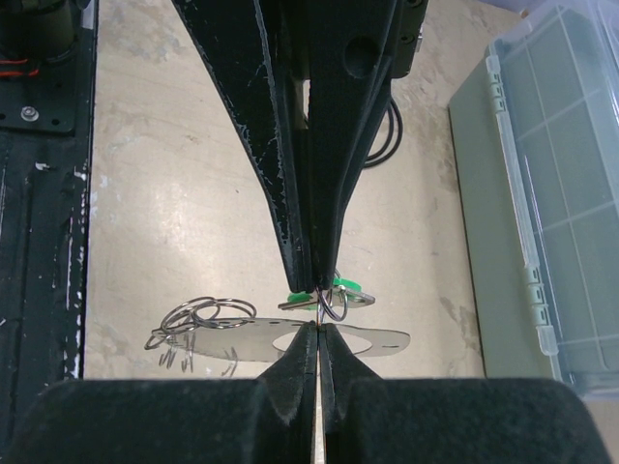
Tell which is farther away: point (47, 364) or point (550, 58).
=> Point (550, 58)
How far does point (486, 241) lie from the point of view of this shot? Answer in m.
=> 0.485 metres
depth of point (125, 114)
Answer in m.
=> 0.427 metres
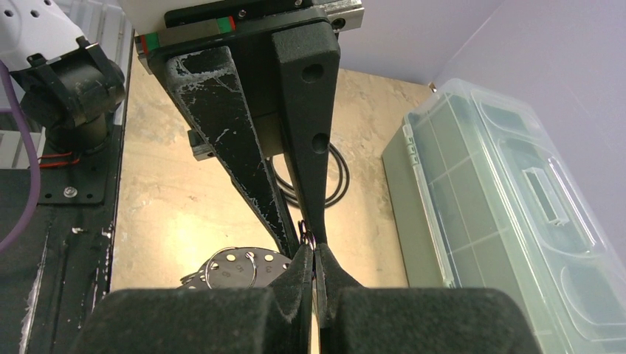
Tell which is farther away: point (325, 68) or point (470, 33).
=> Point (470, 33)
How far does point (379, 31) lie from the point of view of this shot? Answer in m.
=> 0.723 metres
depth of point (226, 268)
Answer in m.
=> 0.147 metres
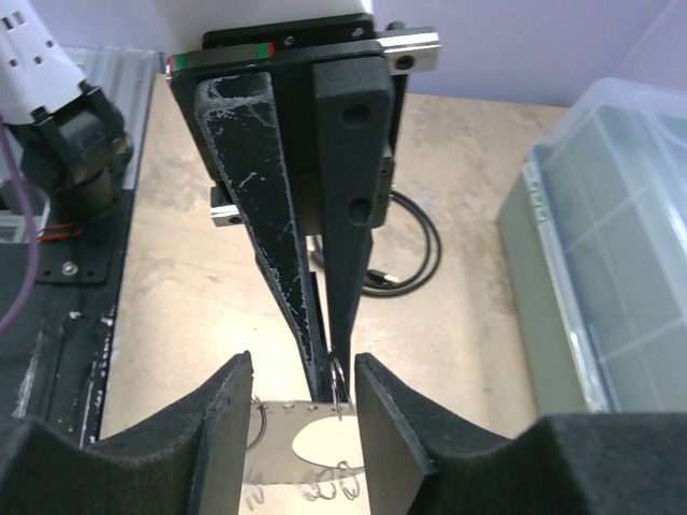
Tell which is farther away: point (567, 309) or point (446, 132).
=> Point (446, 132)
How far does point (474, 90) lie from the point of view of this shot? Answer in m.
=> 0.789 metres
depth of point (139, 202)
Answer in m.
=> 0.522 metres
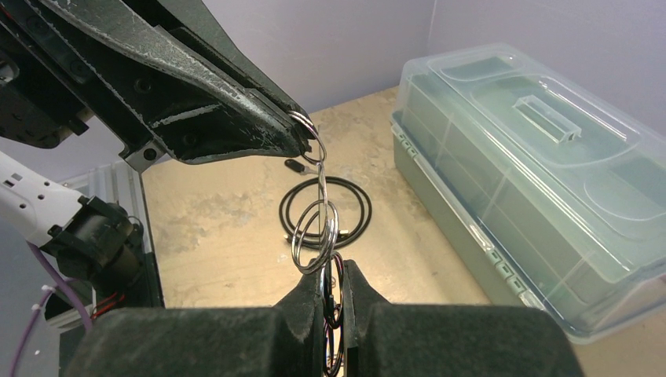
Tell which is farther away: point (586, 96) or point (345, 62).
=> Point (345, 62)
How far does point (206, 255) lie from the point of view of this shot? Answer in m.
=> 0.545 metres
depth of point (358, 243)
Answer in m.
=> 0.550 metres
